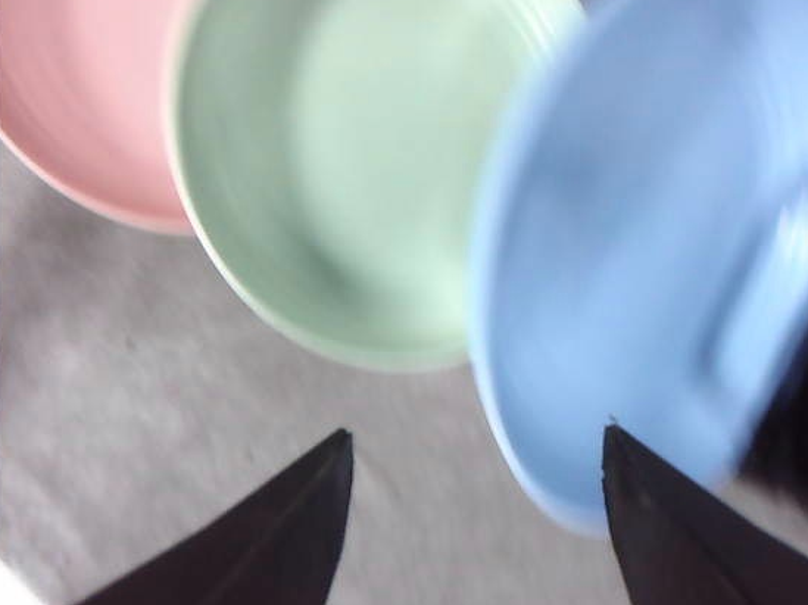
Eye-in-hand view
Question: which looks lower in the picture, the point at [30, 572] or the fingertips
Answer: the point at [30, 572]

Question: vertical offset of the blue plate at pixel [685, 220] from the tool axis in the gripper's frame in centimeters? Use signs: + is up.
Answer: 0.5

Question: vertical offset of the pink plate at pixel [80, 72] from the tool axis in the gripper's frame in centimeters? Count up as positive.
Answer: 5.3

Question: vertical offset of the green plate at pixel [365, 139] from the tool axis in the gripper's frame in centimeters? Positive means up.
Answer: 2.8

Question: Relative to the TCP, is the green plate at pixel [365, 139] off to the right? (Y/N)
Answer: N

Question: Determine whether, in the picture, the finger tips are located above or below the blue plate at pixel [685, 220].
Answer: below

